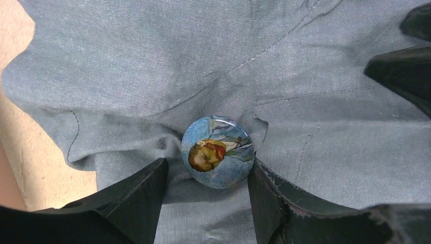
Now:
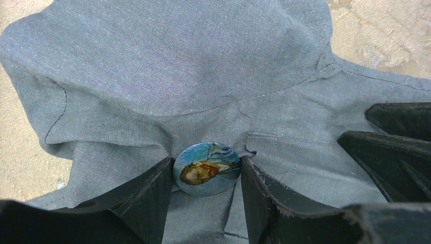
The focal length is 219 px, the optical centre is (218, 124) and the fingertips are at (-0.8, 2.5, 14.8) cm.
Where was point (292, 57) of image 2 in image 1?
[272, 4]
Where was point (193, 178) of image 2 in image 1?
[202, 162]
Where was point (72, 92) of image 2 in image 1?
[79, 112]
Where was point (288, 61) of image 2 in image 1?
[268, 10]
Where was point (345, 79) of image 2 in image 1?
[354, 5]
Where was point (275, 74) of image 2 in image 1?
[256, 31]
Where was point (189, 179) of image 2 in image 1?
[198, 164]
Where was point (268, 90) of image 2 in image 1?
[256, 51]
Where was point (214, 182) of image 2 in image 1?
[226, 167]
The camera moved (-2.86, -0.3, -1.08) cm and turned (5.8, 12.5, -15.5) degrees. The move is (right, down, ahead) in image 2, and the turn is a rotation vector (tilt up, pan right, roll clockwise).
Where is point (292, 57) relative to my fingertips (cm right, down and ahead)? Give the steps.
In image 1: (272, 4)
Lens distortion: small
Corrected for the turn = (272, 4) rotated by (-5.8, -12.5, 15.5) degrees = (247, 46)
Shift in x = 247 - 292 = -45 px
Pixels from centre = 247 - 218 = 29 px
Depth = (focal length * move right - pixels from centre * move ahead) / shift = (219 * (-2.86) - 29 * (-1.08)) / (-45) = (-626.34 - (-31.32)) / (-45) = -595.02 / (-45) = 13.2 cm
Right of the camera = (x - centre x) * depth / focal length = (292 - 218) * 13.2 / 219 = 4.5 cm
Down from the camera = (y - centre y) * depth / focal length = (57 - 124) * 13.2 / 219 = -4.0 cm
From the fingertips = (right, down, depth) - fingertips = (4.5, -4.0, 13.2) - (-0.8, 2.5, 14.8) = (5.3, -6.5, -1.6) cm
If I closed now, would that point be between the fingertips? no
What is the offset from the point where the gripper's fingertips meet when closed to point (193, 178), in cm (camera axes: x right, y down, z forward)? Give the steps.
In image 1: (202, 162)
Lens distortion: small
Corrected for the turn = (202, 162) rotated by (-5.8, -12.5, 15.5) degrees = (138, 175)
Shift in x = 138 - 193 = -55 px
Pixels from centre = 138 - 218 = -80 px
Depth = (focal length * move right - pixels from centre * move ahead) / shift = (219 * (-2.86) - (-80) * (-1.08)) / (-55) = (-626.34 - 86.4) / (-55) = -712.74 / (-55) = 13.0 cm
Right of the camera = (x - centre x) * depth / focal length = (193 - 218) * 13.0 / 219 = -1.5 cm
Down from the camera = (y - centre y) * depth / focal length = (178 - 124) * 13.0 / 219 = 3.2 cm
From the fingertips = (right, down, depth) - fingertips = (-1.5, 3.2, 13.0) - (-0.8, 2.5, 14.8) = (-0.7, 0.7, -1.8) cm
If I closed now, would that point be between the fingertips? yes
